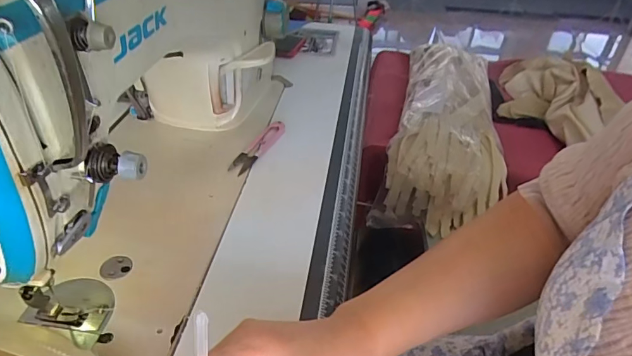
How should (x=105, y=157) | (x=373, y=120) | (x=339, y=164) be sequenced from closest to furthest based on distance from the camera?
1. (x=105, y=157)
2. (x=339, y=164)
3. (x=373, y=120)

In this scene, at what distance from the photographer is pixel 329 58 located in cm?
70.0

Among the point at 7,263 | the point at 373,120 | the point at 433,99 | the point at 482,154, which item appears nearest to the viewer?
the point at 7,263

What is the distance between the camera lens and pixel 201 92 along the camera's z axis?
0.50 metres

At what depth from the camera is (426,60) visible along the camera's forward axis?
1.05 metres

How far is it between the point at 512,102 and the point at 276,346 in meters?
0.95

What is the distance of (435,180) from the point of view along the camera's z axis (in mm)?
785

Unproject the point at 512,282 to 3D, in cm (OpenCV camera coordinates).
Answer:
(14.4, 7.6, 32.5)

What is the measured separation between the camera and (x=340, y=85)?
630 mm

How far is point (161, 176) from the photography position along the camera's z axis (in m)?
0.45

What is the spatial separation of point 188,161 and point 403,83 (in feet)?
2.42

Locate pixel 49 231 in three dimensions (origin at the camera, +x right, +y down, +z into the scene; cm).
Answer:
(-15.3, 3.1, 25.1)

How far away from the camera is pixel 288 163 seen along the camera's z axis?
47.6cm

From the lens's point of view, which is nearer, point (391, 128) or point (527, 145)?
point (527, 145)

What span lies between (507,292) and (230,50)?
0.34 meters

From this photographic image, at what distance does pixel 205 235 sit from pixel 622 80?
3.801ft

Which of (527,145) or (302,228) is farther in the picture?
(527,145)

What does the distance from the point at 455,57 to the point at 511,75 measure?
0.16 metres

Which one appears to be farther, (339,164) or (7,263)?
(339,164)

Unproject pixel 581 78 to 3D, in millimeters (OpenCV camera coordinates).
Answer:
(590, -222, 985)

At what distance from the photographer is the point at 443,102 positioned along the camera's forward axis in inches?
35.18

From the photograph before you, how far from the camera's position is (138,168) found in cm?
26.8

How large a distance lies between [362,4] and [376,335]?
2.47 m
